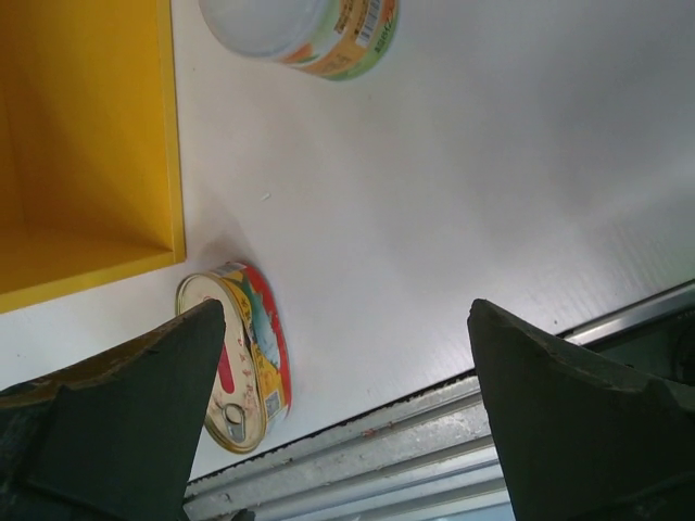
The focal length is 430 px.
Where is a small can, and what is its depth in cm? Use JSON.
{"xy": [252, 390], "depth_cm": 31.3}
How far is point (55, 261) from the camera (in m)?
0.314
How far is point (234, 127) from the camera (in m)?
0.315
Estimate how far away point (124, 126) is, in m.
0.355
